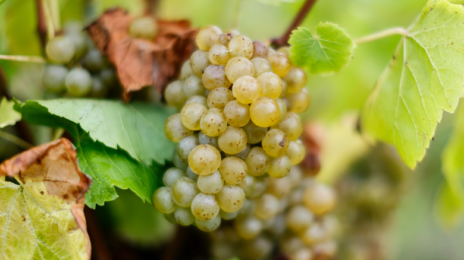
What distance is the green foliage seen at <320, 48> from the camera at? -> about 24.1 cm
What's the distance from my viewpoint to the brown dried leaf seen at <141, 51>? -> about 26.0 cm
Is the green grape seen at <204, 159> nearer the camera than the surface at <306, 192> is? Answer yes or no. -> yes
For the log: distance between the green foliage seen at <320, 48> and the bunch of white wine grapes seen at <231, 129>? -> about 5.9 cm
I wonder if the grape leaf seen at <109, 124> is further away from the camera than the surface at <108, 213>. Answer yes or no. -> no
